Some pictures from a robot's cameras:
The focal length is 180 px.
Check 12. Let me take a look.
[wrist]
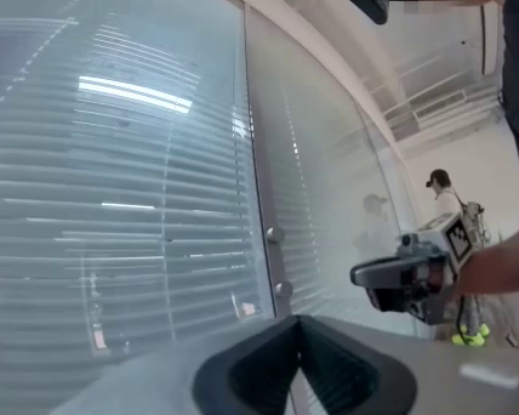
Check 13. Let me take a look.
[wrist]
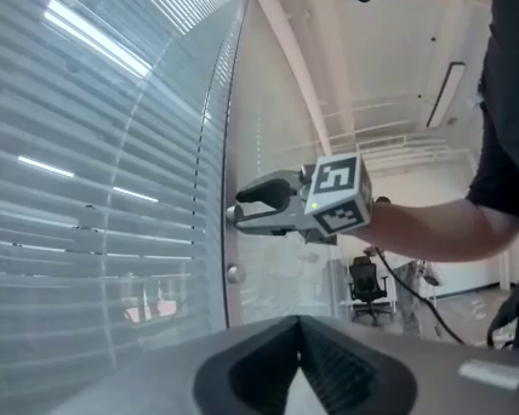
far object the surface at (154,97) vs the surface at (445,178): The surface at (445,178).
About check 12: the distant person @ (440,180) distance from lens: 110 centimeters.
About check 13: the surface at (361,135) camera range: 280 centimeters.
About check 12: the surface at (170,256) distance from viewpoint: 24 centimeters.
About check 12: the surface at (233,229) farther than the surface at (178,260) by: 6 centimeters.
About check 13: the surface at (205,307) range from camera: 24 centimeters.
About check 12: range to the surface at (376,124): 151 centimeters.
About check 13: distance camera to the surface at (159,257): 21 centimeters.
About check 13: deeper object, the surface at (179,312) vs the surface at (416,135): The surface at (416,135).
